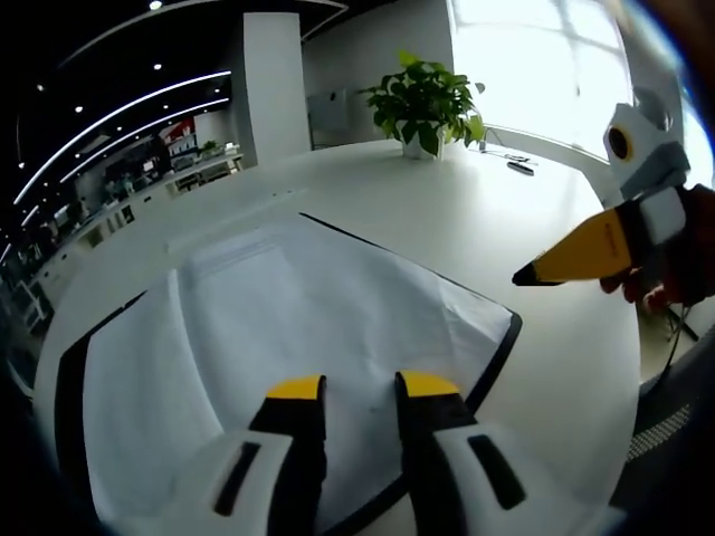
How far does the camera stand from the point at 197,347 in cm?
13.5

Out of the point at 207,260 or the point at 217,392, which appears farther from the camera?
the point at 207,260

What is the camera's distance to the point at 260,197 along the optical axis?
1.486 feet

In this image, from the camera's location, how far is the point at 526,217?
30.0cm

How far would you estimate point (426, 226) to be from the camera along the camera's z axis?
282 millimetres

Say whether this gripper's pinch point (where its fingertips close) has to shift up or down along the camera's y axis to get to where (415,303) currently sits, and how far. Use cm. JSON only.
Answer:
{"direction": "up", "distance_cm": 3.4}

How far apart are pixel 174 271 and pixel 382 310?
0.248 m

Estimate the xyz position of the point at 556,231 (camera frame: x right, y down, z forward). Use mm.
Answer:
(296, -55, 260)

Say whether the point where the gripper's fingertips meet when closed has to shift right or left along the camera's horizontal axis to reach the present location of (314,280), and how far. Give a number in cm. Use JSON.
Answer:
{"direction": "left", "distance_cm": 4.2}

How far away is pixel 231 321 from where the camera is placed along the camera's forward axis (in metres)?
0.157

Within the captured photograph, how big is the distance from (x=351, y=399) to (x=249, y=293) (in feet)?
0.409

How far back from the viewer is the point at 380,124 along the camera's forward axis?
2.222ft

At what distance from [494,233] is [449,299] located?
0.158 metres

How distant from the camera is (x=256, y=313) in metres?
0.163

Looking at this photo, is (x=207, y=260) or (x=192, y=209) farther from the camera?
(x=192, y=209)

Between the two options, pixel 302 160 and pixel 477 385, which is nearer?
pixel 477 385

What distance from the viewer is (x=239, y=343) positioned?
14.0 cm

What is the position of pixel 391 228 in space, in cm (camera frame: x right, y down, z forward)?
(3.8, -4.8, 28.2)

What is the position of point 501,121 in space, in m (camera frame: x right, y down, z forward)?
(1.261, -1.319, 1.526)

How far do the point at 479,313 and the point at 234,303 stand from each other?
188 millimetres

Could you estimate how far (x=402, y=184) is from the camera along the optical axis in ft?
1.413

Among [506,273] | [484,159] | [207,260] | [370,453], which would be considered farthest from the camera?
[484,159]

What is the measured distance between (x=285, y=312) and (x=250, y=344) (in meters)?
0.036

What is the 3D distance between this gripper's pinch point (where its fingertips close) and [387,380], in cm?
1.1

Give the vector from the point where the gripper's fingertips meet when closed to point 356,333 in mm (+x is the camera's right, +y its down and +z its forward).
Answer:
(-6, -17, 30)

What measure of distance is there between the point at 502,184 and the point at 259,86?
106.68 inches

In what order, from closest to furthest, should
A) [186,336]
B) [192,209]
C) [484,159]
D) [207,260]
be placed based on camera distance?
[186,336]
[207,260]
[192,209]
[484,159]
